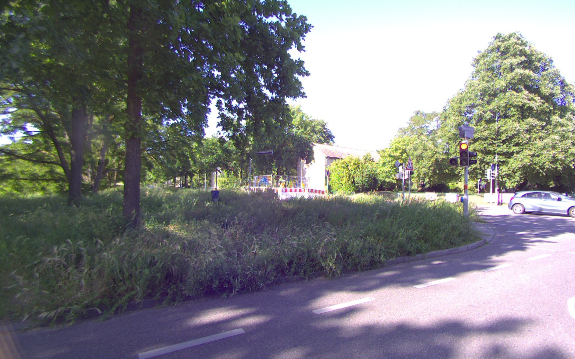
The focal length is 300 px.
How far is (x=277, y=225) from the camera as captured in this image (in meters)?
7.64

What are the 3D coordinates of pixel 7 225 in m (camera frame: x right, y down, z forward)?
(-4.27, 0.67, 4.64)

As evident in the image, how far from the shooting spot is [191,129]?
547 inches

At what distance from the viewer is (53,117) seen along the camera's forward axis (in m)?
18.0

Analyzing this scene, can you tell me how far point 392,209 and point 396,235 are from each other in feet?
7.97

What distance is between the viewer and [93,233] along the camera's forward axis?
18.6 ft

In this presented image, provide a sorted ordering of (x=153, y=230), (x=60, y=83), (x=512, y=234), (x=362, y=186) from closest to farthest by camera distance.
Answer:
(x=153, y=230), (x=60, y=83), (x=512, y=234), (x=362, y=186)

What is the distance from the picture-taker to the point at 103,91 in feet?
18.1

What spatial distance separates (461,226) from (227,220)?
6.60 metres

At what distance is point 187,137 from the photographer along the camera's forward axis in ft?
104

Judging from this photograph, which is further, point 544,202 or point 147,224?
point 544,202

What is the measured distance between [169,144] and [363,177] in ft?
91.0

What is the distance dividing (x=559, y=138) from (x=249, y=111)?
28685 millimetres

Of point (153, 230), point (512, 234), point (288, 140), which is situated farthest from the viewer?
point (288, 140)

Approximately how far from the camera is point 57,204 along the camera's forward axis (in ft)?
37.1

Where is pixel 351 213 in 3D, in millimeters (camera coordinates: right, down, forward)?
(1862, 944, 8729)

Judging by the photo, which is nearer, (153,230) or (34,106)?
(153,230)

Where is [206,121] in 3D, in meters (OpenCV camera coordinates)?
(-3.68, -2.54, 13.67)

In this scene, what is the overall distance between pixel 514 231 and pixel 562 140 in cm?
1981

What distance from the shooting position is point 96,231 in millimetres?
5583

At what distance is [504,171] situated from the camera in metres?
28.3

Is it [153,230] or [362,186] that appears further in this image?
[362,186]

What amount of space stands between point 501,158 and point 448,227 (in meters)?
26.7
